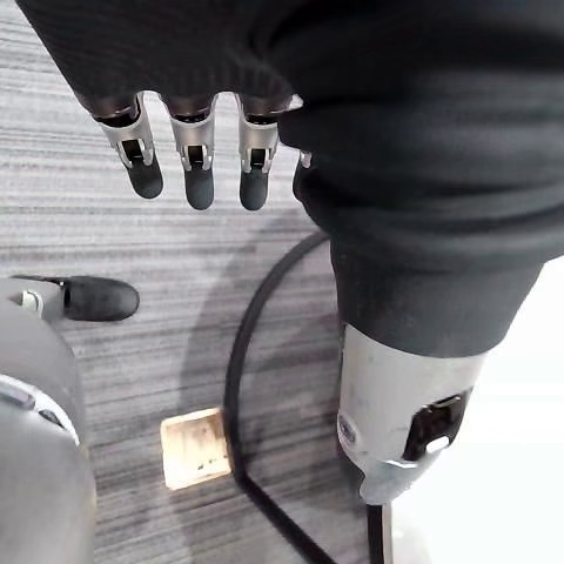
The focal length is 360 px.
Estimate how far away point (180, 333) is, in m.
0.593
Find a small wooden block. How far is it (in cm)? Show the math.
Position in the image: (193, 437)
Opposite edges: (187, 413), (199, 482)
Apparent size = sqrt((199 - 187)^2 + (482 - 413)^2) = 70 px
Real size: about 11.4 cm
Distance = focal length * real size / apparent size = 360 * 11.4 / 70 = 58.6 cm
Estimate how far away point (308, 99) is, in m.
0.064
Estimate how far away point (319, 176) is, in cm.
7.3
